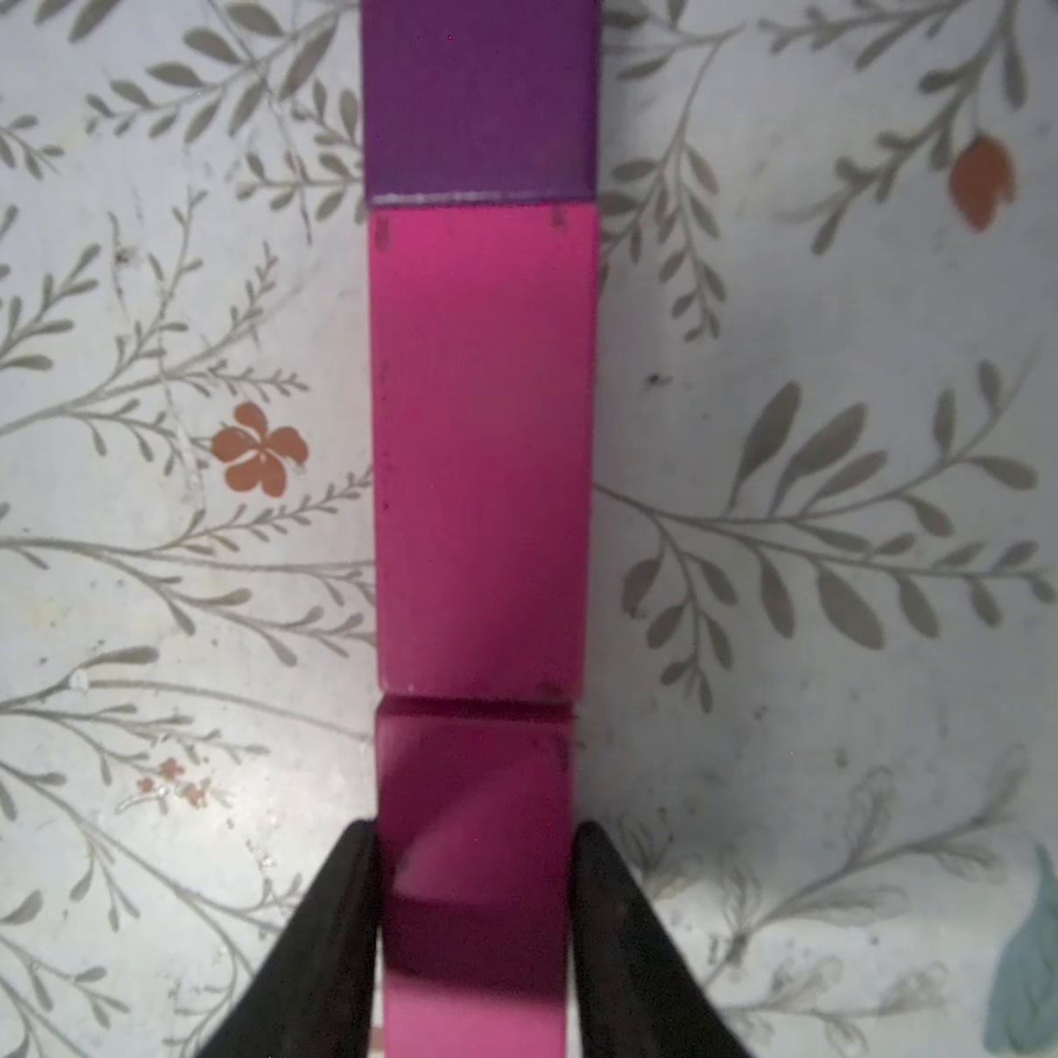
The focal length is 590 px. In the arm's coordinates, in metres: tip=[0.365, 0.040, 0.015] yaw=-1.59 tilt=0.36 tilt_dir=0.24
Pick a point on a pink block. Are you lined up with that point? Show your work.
Pink block: at (485, 448)
Going straight down, the gripper lands at: (483, 857)
Offset right in the image ≈ 0.001 m
Offset up in the image ≈ 0.061 m
Image right, in the arm's axes = (cos(yaw), sin(yaw)) = (cos(-1.59), sin(-1.59)) = (-0.019, -1.000)
Image up, in the arm's axes = (-sin(yaw), cos(yaw)) = (1.000, -0.019)
Move = offset right × image right + offset up × image up = 0.001 × (-0.019, -1.000) + 0.061 × (1.000, -0.019) = (0.061, -0.002) m
Goal = tip + move = (0.365, 0.040) + (0.061, -0.002) = (0.426, 0.038) m
Length of the move = √(0.061² + (-0.002)²) = 0.061 m
Lined up (within 0.02 m)? 0.061 ≥ 0.02, so no
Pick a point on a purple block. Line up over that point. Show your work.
Purple block: at (480, 100)
Going straight down, the gripper lands at: (483, 857)
Offset right in the image ≈ 0.000 m
Offset up in the image ≈ 0.099 m
Image right, in the arm's axes = (cos(yaw), sin(yaw)) = (cos(-1.59), sin(-1.59)) = (-0.019, -1.000)
Image up, in the arm's axes = (-sin(yaw), cos(yaw)) = (1.000, -0.019)
Move = offset right × image right + offset up × image up = 0.000 × (-0.019, -1.000) + 0.099 × (1.000, -0.019) = (0.099, -0.002) m
Goal = tip + move = (0.365, 0.040) + (0.099, -0.002) = (0.464, 0.038) m
Length of the move = √(0.099² + (-0.002)²) = 0.099 m
Lined up to begin with (within 0.02 m)? 0.099 ≥ 0.02, so no
